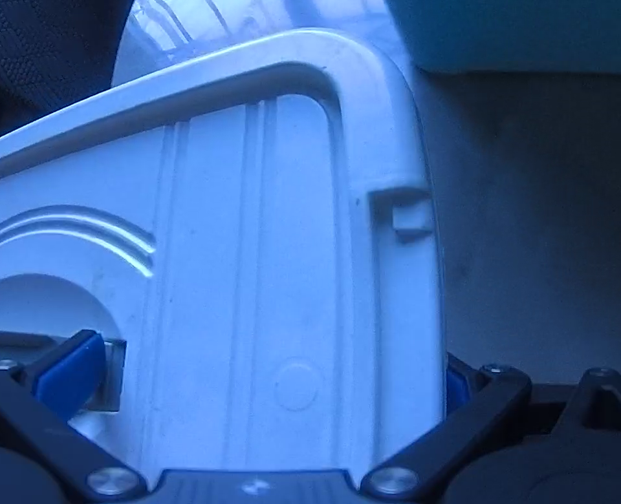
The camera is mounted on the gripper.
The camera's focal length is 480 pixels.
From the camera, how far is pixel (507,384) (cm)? 8.7 cm
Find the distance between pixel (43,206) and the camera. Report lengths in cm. 16.1 cm
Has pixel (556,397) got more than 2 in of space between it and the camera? Yes
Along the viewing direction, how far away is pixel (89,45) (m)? 0.706 m
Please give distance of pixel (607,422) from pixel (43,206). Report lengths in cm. 18.6 cm
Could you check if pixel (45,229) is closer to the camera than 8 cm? No
